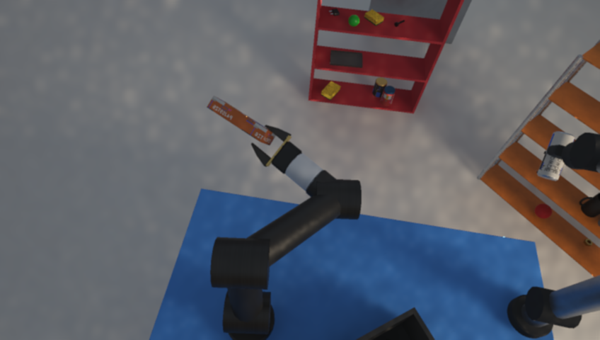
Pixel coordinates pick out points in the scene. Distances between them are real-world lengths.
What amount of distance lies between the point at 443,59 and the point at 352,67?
890mm

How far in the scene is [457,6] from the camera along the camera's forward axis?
1.800 m

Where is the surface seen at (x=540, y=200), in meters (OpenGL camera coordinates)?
(1.323, -0.170, -2.101)

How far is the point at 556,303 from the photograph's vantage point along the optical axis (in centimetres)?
91.5

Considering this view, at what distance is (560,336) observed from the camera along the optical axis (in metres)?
1.724

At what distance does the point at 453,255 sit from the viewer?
3.833 ft

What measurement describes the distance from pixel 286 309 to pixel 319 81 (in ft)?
5.767

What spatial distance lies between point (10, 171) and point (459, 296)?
2259 mm

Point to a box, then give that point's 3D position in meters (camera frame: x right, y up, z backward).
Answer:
[241, 120], at (-0.150, 0.127, -0.983)

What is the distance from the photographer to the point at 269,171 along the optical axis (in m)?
2.131

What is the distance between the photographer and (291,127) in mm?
2309

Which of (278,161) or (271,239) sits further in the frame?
(278,161)

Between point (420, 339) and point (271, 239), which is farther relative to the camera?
point (420, 339)

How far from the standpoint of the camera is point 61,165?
2.087 metres

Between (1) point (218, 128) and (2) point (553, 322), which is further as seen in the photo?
(1) point (218, 128)

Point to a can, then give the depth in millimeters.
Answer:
[554, 163], 1070 millimeters

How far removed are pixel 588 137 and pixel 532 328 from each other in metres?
0.529

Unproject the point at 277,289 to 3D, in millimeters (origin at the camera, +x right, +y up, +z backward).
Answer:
(-66, -340, -1088)

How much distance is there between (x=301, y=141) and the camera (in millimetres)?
2254
